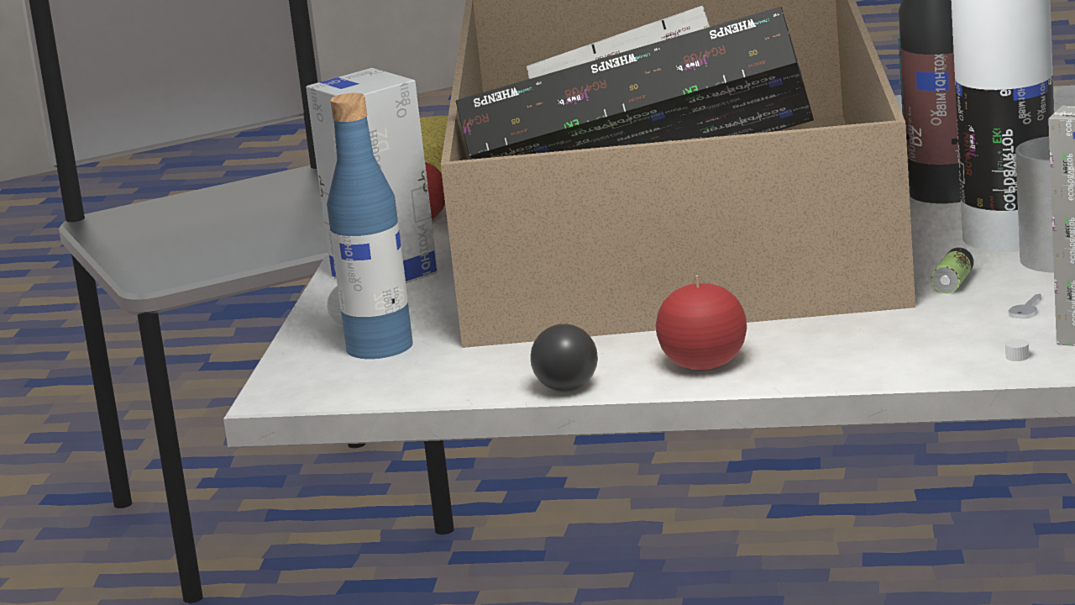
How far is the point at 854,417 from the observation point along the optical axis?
86.27 inches

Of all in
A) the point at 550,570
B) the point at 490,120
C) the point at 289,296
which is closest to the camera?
the point at 490,120

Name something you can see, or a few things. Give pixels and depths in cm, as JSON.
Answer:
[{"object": "box", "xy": [649, 94], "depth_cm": 238.6}, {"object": "cap", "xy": [1017, 349], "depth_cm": 220.8}]

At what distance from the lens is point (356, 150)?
231.3 centimetres

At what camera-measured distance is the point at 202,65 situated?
3934 mm

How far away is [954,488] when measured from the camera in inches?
151.16

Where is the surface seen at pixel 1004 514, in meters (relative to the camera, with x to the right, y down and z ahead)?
(0.652, 0.296, 3.743)

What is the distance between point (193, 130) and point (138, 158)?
1920 mm

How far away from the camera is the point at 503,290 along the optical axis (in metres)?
2.35

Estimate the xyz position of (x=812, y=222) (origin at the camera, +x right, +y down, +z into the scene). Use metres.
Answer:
(0.238, -0.070, 2.324)

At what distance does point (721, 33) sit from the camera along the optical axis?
2.38 m

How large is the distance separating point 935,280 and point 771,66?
0.782 ft

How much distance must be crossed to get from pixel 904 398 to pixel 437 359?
42.2 cm

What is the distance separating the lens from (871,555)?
3663 millimetres

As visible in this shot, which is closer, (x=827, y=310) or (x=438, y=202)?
(x=827, y=310)

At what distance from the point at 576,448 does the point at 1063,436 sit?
734 millimetres

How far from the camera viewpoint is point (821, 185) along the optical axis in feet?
7.59

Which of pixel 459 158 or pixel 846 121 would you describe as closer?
pixel 459 158
